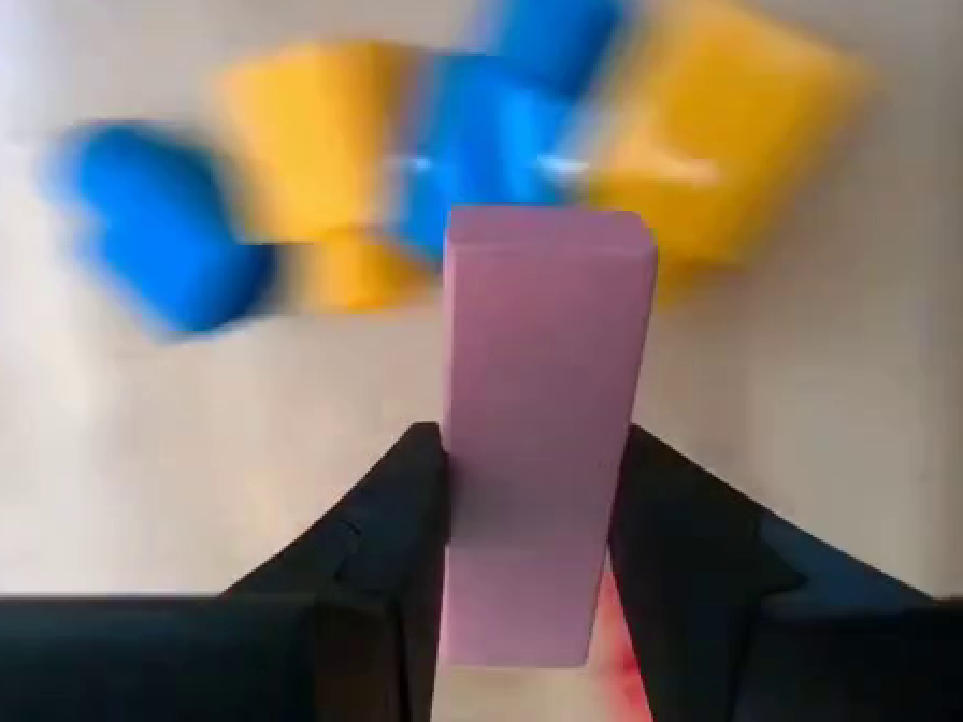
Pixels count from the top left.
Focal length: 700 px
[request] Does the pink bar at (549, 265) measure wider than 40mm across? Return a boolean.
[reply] False
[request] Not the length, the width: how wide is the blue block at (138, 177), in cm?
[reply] 3.5cm.
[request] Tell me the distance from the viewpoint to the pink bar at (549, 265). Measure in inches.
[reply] 3.1in.
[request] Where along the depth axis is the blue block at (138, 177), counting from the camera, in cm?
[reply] 16.1cm.
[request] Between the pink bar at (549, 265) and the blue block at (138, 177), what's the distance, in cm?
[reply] 12.2cm.
